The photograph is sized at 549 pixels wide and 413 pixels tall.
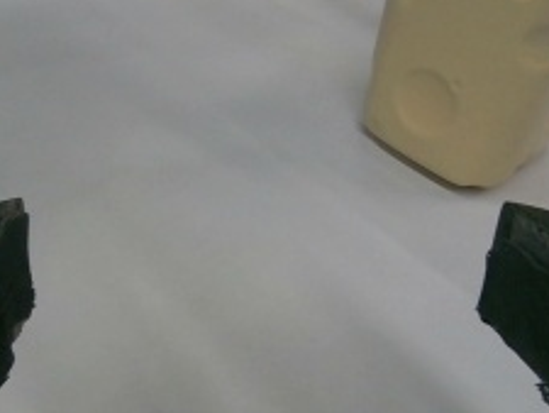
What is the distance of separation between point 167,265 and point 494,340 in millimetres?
136

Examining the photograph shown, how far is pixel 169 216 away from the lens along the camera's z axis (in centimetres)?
25.1

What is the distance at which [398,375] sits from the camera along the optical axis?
20.7 cm

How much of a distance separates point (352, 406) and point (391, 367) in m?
0.023

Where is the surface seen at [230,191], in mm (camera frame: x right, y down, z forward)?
(-23, -7, 265)

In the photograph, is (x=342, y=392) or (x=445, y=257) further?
(x=445, y=257)

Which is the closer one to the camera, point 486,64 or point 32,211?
point 486,64

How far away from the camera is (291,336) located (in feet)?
0.703

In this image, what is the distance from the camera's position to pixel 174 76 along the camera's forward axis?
33.0 cm

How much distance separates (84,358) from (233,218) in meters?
0.093

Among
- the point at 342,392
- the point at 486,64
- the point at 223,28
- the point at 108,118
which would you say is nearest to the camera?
the point at 342,392

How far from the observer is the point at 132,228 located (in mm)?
244

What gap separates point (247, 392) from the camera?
0.196 m

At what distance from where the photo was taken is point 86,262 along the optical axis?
0.228 m

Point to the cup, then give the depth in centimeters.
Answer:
[503, 40], 21.6 centimeters

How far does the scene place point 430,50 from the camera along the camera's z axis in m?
0.240

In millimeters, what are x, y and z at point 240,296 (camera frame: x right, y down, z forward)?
(-15, 38, 224)

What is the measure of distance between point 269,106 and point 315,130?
0.109ft
